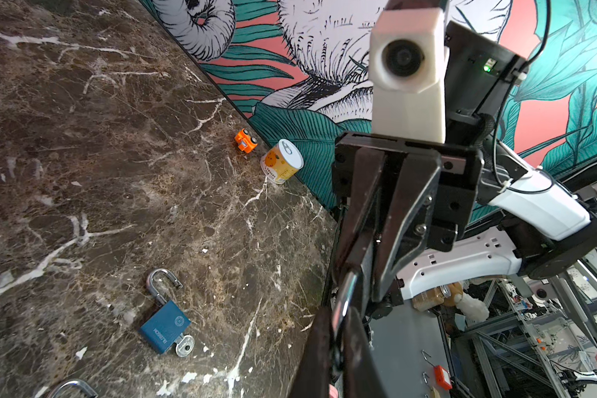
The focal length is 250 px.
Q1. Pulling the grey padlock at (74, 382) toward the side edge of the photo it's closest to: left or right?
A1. left

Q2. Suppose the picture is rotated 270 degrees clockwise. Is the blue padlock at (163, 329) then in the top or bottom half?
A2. bottom

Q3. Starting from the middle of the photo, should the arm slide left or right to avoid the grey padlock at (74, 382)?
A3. right

